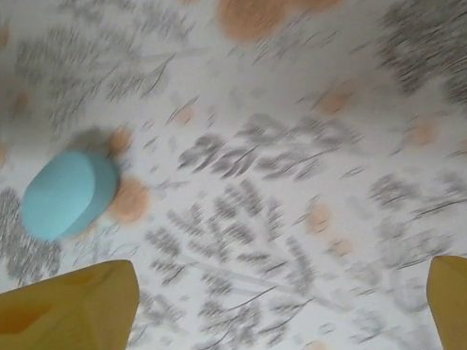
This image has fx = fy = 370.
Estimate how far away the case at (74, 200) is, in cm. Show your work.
True span ~ 4.3 cm
Endpoints: (42, 168), (93, 220)
Apparent span = sqrt((93 - 42)**2 + (220 - 168)**2) = 73 px
Depth = focal length * true span / apparent span = 370 * 4.3 / 73 = 21.8 cm
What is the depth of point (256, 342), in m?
0.198
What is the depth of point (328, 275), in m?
0.191
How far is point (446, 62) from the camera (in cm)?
18.5
